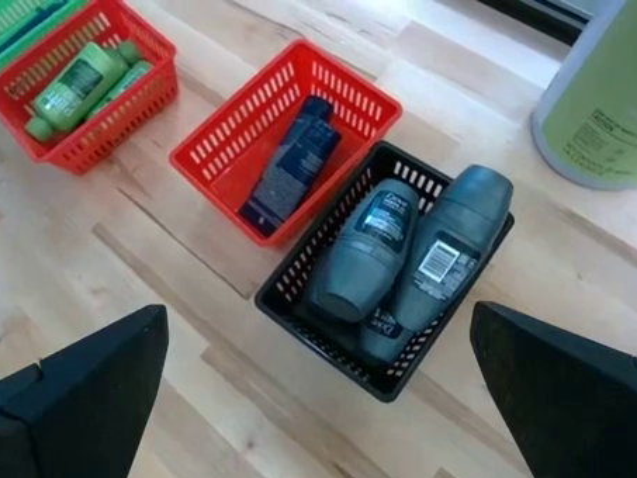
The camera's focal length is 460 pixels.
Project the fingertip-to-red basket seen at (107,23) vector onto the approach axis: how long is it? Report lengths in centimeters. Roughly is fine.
39
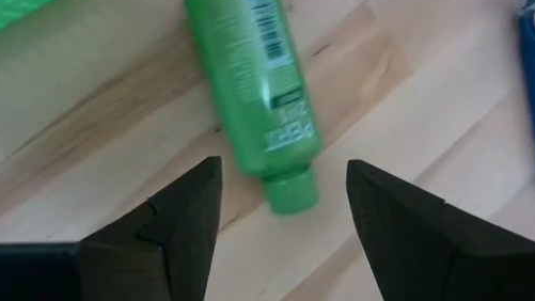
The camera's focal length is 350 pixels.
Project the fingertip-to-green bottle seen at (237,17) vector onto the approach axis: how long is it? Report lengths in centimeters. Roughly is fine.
3
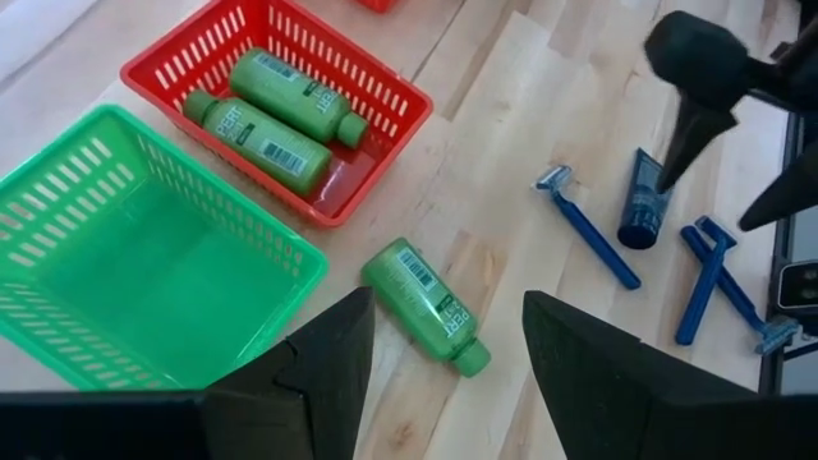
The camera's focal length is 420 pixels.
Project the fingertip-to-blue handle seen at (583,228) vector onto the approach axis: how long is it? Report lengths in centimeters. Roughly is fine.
21
